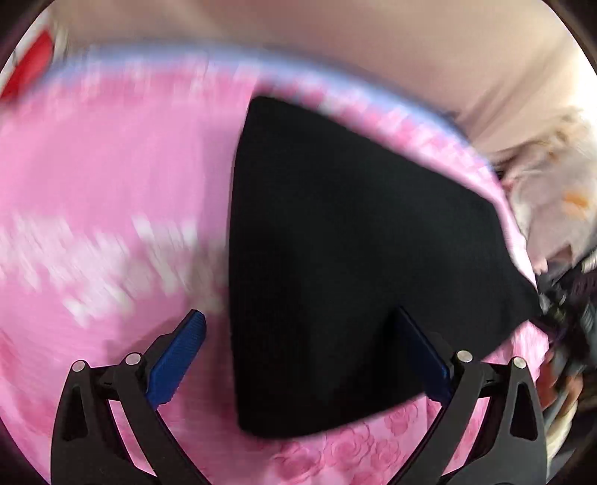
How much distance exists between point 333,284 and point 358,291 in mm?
16

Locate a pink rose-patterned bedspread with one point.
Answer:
(93, 187)

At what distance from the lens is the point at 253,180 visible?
0.472 feet

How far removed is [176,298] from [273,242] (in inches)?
2.58

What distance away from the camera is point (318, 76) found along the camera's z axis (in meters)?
0.320

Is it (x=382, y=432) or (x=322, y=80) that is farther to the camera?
(x=322, y=80)

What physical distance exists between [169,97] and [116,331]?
0.799 feet

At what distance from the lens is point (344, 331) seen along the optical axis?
112 millimetres

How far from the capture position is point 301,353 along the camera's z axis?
0.103 m

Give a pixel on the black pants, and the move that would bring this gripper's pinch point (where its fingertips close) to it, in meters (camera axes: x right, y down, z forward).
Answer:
(336, 261), offset (0.022, -0.025, -0.002)

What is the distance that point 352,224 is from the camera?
0.142 m

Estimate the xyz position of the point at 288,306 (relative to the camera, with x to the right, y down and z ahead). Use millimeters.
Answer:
(-5, 32, 112)

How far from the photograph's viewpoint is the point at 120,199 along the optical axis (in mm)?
127

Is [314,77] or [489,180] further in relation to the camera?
[489,180]

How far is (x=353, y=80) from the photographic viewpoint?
35.0cm

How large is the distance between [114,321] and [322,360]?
118mm

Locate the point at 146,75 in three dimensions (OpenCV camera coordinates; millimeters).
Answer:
(-211, -234, 201)

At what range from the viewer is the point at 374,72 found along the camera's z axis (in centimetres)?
32.8
